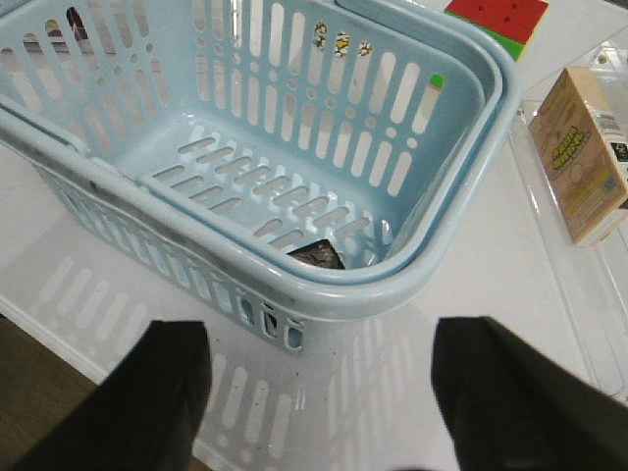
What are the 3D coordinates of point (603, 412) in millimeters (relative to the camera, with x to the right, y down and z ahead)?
(44, 28, 73)

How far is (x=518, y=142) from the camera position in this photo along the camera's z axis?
526mm

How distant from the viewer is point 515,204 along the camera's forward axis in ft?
1.581

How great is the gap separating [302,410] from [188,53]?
12.66 inches

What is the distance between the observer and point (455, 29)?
0.315 meters

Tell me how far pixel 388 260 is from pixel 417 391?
19.9 centimetres

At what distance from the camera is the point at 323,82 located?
0.388 meters

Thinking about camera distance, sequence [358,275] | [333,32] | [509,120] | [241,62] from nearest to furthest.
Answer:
1. [358,275]
2. [509,120]
3. [333,32]
4. [241,62]

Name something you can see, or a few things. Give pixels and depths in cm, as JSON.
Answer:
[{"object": "beige carton", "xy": [584, 151], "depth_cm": 43.8}, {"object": "basket", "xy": [295, 147], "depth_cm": 45.8}]

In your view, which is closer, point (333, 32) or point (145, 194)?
point (145, 194)

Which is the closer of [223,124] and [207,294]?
[207,294]

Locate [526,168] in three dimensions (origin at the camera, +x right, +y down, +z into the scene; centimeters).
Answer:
(22.4, -5.8, 50.7)

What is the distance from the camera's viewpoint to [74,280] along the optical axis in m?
0.395

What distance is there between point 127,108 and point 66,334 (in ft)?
0.637

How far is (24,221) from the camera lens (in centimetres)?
41.9

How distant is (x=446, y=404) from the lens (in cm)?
10.2

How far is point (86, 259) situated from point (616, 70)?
0.519m

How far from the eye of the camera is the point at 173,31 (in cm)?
42.1
